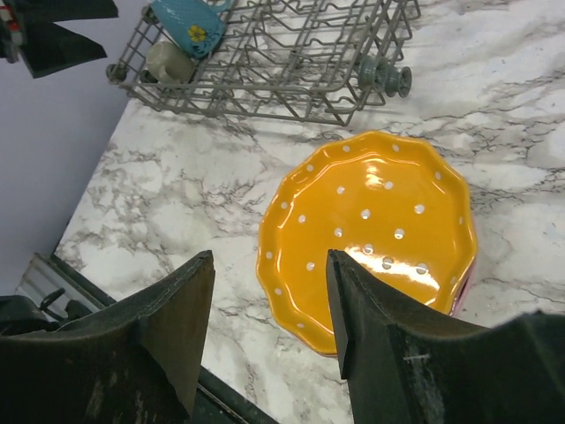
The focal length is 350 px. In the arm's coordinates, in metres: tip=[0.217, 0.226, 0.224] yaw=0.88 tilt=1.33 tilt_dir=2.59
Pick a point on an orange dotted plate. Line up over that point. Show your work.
Orange dotted plate: at (375, 196)
Spot straight below the gripper: (392, 317)
Offset right in the picture ≈ 0.011 m (measured in the arm's xy plane; from this camera angle, the point appears left of the landing spot)
Offset up in the picture ≈ 0.097 m
Picture right, in the arm's axes = (cos(yaw), sin(yaw)) = (cos(0.88), sin(0.88)) = (0.637, 0.771)
Picture up, in the arm's axes = (-sin(yaw), cos(yaw)) = (-0.771, 0.637)
Move = offset right · picture right + offset up · picture up = 0.011 · (0.637, 0.771) + 0.097 · (-0.771, 0.637) = (-0.068, 0.070) m
New position = tip + move = (0.217, 0.226) + (-0.068, 0.070) = (0.149, 0.296) m
Distance to move = √((-0.068)² + 0.070²) = 0.098 m
Already lined up (within 0.02 m)? 0.098 ≥ 0.02, so no
